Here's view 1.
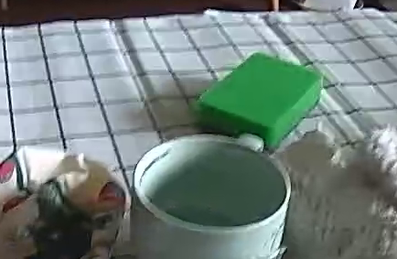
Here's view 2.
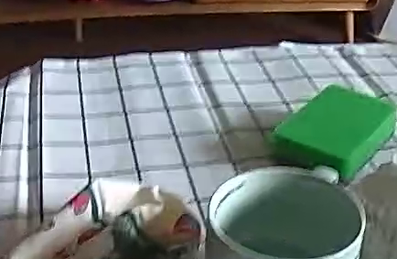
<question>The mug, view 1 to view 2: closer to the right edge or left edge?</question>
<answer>right edge</answer>
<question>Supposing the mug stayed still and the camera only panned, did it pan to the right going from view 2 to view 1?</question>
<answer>yes</answer>
